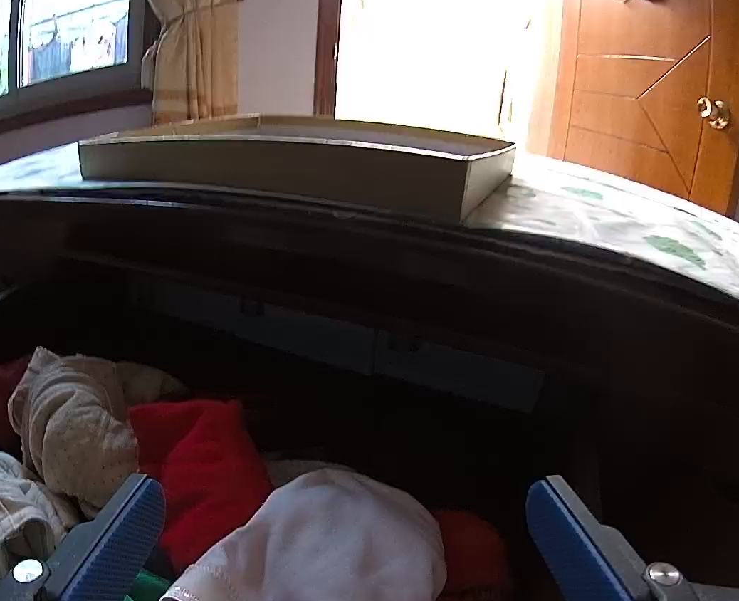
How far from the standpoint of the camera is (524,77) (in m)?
2.58

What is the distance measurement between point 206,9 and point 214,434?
1.25m

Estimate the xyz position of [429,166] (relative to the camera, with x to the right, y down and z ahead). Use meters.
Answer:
(0.022, -0.050, 0.156)

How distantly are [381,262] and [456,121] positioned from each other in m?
2.93

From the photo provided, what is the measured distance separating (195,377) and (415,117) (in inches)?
109.27

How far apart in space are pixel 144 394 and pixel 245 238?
0.16 metres

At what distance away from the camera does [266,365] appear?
367 millimetres

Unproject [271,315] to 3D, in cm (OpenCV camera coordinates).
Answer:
(-8.7, 1.3, 38.2)

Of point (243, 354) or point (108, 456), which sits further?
point (243, 354)

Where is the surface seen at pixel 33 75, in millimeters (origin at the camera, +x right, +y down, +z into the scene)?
(-1177, -872, 1072)

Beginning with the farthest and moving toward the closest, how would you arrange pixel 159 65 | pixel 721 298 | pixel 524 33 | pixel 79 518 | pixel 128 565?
pixel 524 33, pixel 159 65, pixel 79 518, pixel 721 298, pixel 128 565

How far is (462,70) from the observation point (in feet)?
8.55

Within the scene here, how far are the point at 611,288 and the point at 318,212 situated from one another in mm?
115

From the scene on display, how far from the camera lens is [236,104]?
1.16m

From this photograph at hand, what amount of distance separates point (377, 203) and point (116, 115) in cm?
132.8

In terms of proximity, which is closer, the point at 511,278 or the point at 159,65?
the point at 511,278

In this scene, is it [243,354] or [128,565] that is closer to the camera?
[128,565]

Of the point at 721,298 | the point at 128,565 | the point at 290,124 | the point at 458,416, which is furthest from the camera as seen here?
the point at 290,124

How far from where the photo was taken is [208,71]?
41.47 inches

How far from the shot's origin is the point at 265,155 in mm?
180

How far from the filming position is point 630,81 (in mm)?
898

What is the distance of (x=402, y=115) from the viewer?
8.986ft

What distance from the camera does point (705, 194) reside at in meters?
0.71
